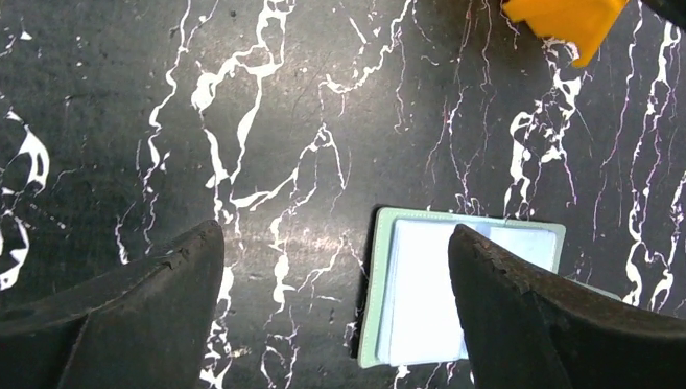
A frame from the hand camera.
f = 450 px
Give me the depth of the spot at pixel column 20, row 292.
The depth is 22.6 cm.
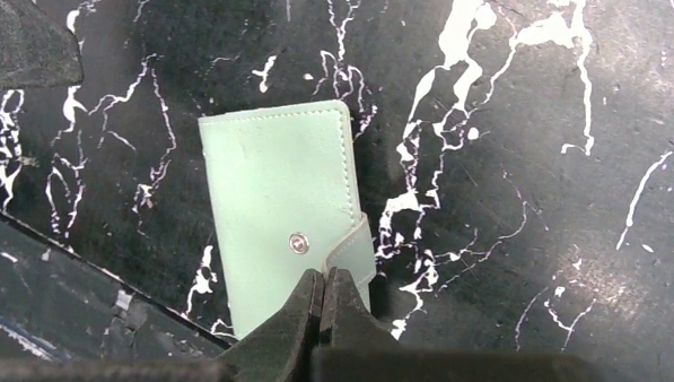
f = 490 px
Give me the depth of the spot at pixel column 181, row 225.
The depth is 24.2 cm.
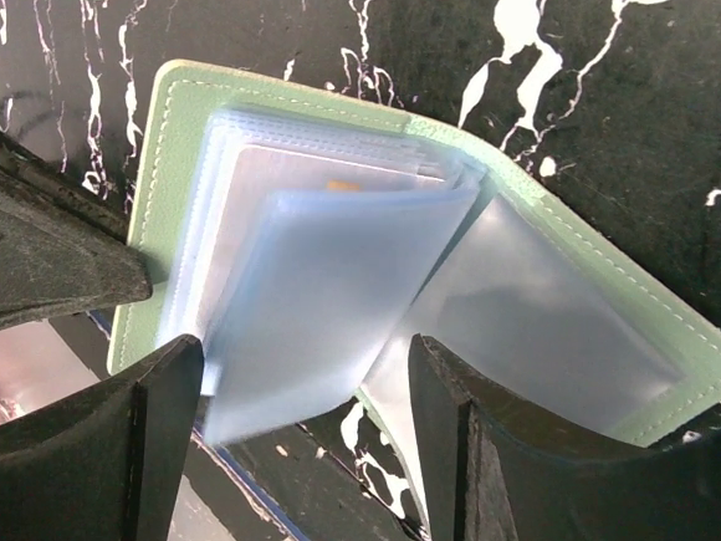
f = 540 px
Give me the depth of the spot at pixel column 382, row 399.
The depth is 18.7 cm.
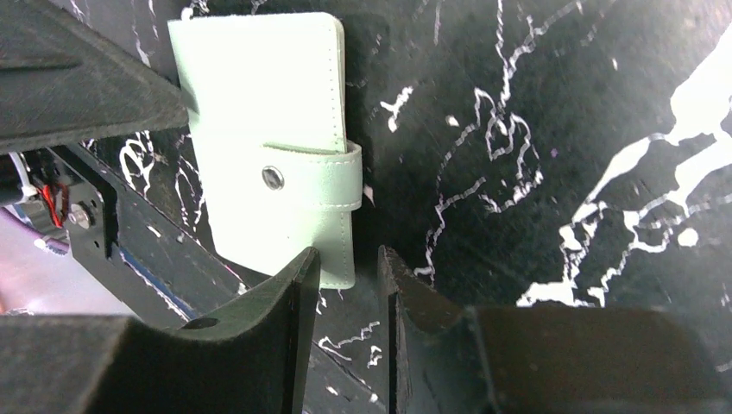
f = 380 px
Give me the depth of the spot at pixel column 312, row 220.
The depth is 14.8 cm.
